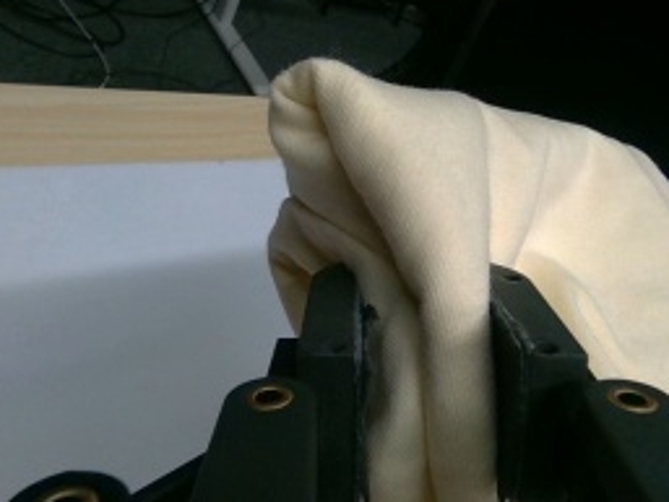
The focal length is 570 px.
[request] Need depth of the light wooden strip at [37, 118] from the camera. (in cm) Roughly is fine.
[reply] 38cm
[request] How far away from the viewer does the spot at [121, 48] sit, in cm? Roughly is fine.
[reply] 155cm
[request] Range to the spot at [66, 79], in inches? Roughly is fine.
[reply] 55in
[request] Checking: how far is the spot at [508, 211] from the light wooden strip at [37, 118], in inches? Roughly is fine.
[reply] 14in
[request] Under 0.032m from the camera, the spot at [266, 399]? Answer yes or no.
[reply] No
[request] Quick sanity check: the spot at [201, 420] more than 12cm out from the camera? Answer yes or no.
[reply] Yes
